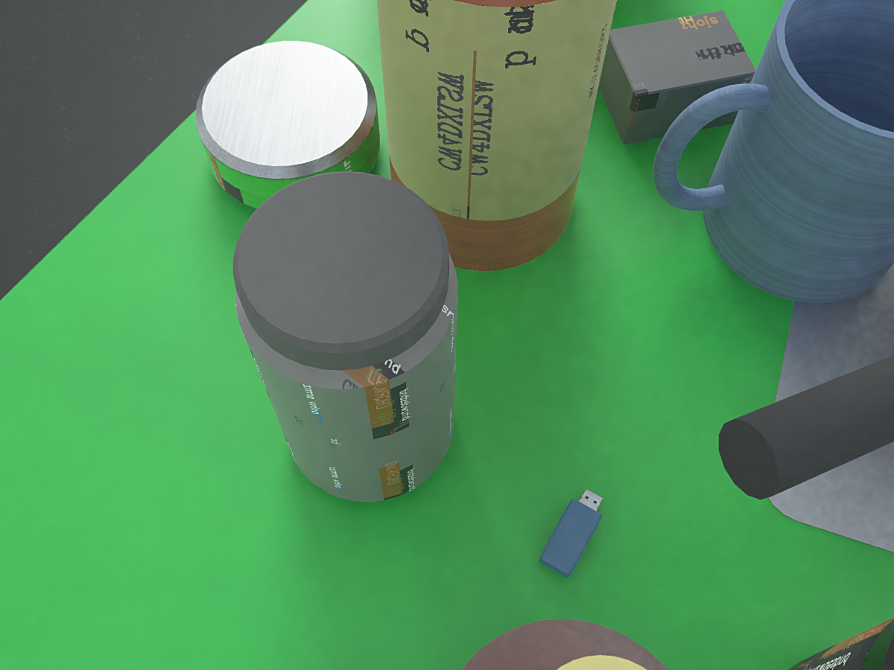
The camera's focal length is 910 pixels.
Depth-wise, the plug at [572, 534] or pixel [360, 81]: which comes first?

The plug at [572, 534]

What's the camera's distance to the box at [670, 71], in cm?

Approximately 43.5 cm

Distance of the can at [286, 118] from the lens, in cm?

Approximately 42.1 cm

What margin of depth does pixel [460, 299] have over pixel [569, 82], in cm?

Approximately 8.8 cm

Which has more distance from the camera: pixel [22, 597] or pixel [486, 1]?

Pixel [22, 597]

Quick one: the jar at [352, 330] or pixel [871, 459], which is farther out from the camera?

Pixel [871, 459]

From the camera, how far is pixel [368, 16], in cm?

Approximately 50.2 cm

